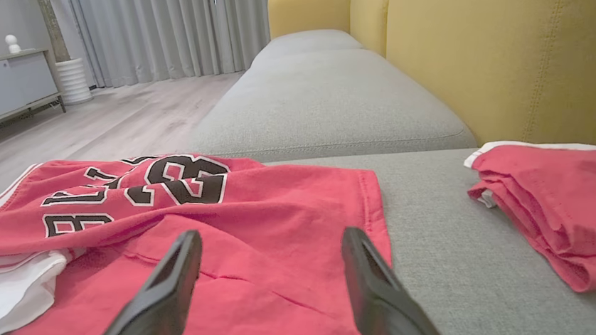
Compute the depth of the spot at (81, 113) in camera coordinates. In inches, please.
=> Approximately 105.0 in
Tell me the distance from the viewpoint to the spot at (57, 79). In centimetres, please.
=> Approximately 271.5 cm
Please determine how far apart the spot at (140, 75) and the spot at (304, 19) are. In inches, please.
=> Approximately 79.4 in
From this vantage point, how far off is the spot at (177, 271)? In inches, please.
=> Approximately 3.4 in
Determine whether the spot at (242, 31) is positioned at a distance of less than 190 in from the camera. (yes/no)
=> Yes
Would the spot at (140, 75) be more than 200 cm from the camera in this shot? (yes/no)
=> Yes
